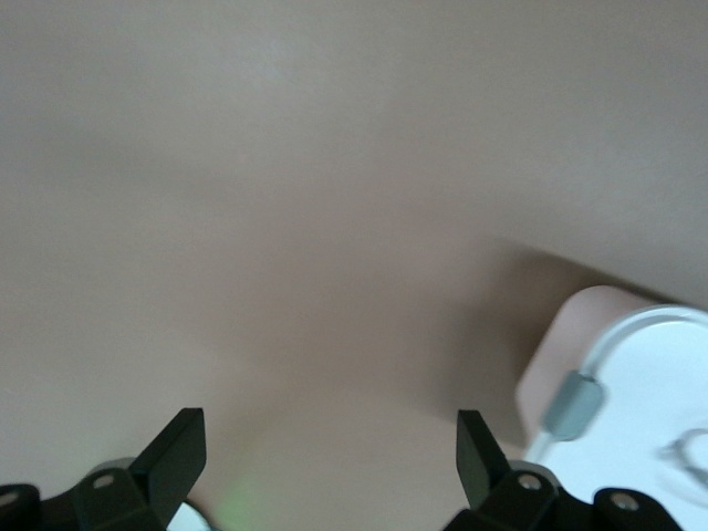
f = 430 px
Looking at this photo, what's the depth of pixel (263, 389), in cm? Approximately 58.7 centimeters.
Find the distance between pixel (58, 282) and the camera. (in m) Approximately 0.568 meters.
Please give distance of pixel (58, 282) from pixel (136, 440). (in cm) Approximately 25.7 centimeters.
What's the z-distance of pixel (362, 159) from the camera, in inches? Approximately 19.1 inches.
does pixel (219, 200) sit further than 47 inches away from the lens No.
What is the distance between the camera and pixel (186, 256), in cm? Approximately 54.0 centimeters.
